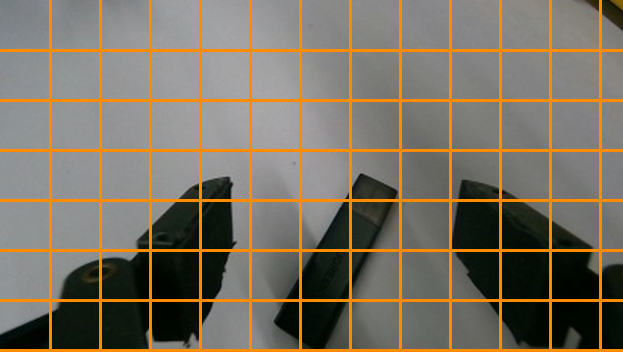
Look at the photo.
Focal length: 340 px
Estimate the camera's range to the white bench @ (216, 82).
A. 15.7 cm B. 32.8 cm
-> A. 15.7 cm
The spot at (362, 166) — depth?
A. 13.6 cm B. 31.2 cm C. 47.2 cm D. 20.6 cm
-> A. 13.6 cm
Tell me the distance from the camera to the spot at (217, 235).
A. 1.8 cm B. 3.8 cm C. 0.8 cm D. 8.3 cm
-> D. 8.3 cm
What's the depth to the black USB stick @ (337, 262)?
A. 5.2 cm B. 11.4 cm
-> B. 11.4 cm
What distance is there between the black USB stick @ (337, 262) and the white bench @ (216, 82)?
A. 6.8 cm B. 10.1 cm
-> B. 10.1 cm
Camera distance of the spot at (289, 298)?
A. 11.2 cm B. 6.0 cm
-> A. 11.2 cm
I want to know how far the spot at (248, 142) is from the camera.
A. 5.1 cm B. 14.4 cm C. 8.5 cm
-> B. 14.4 cm
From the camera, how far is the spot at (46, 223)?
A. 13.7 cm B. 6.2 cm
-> A. 13.7 cm
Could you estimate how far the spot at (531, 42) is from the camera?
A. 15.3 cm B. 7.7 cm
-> A. 15.3 cm
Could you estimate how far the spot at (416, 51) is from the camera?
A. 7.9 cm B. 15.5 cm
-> B. 15.5 cm
